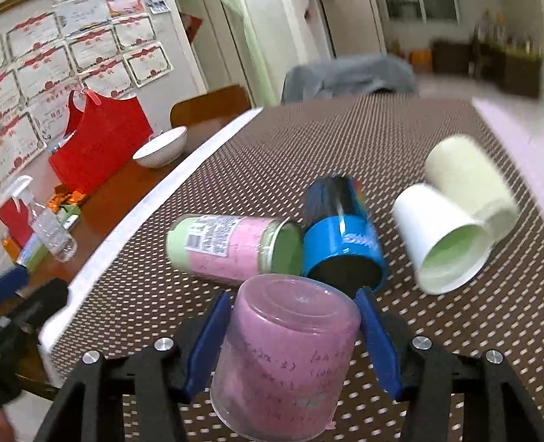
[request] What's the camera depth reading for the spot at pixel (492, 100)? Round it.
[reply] 208 centimetres.
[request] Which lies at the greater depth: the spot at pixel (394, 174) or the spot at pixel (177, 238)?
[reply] The spot at pixel (394, 174).
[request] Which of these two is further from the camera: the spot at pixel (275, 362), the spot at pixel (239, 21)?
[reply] The spot at pixel (239, 21).
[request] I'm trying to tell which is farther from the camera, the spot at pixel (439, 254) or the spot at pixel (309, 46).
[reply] The spot at pixel (309, 46).
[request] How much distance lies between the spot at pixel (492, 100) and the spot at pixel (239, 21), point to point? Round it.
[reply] 299 centimetres.
